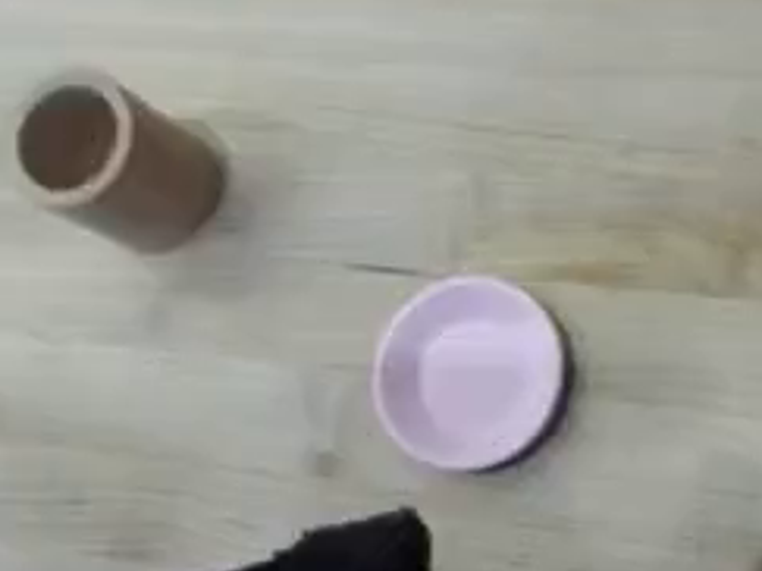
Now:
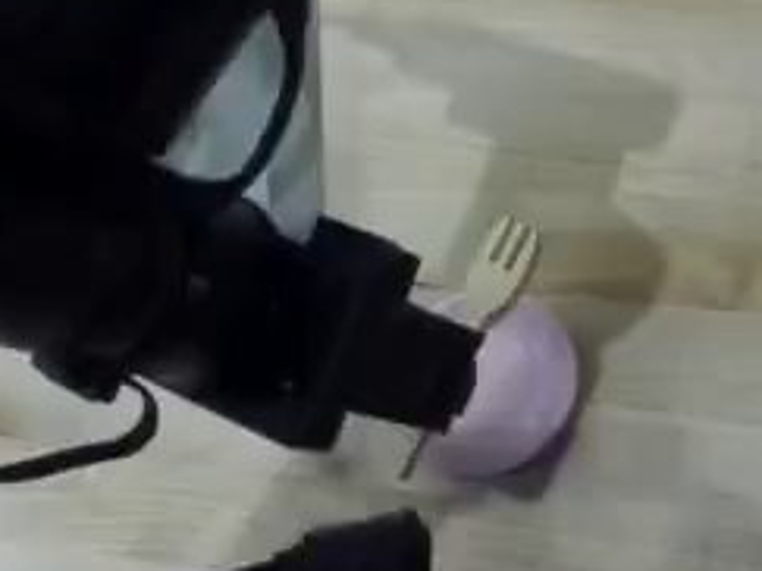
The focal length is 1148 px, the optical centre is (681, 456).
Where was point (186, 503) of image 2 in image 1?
[165, 501]
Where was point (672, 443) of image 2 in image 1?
[664, 437]
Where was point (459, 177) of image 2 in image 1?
[439, 157]
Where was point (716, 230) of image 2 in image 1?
[707, 212]
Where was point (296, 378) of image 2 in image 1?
moved
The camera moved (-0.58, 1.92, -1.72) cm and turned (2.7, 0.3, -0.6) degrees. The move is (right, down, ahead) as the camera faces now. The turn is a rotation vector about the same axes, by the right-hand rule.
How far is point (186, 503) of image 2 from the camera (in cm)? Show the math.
Same point in image 1: (165, 501)
Lens distortion: small
With the camera's turn undone = (165, 501) rotated by (-2.7, -0.3, 0.6) degrees = (156, 550)
Disparity in y = 550 - 503 = 47 px
Pixels from centre = 550 - 456 = 94 px
Depth = (focal length * move down - pixels from centre * move ahead) / disparity = (1148 * 1.92 - 94 * (-1.72)) / 47 = (2204.16 - (-161.68)) / 47 = 2365.84 / 47 = 50.3 cm
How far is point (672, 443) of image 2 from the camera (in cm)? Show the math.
Same point in image 1: (664, 437)
Lens distortion: small
With the camera's turn undone = (664, 437) rotated by (-2.7, -0.3, 0.6) degrees = (658, 491)
Disparity in y = 491 - 443 = 48 px
Pixels from centre = 491 - 456 = 35 px
Depth = (focal length * move down - pixels from centre * move ahead) / disparity = (1148 * 1.92 - 35 * (-1.72)) / 48 = (2204.16 - (-60.2)) / 48 = 2264.36 / 48 = 47.2 cm
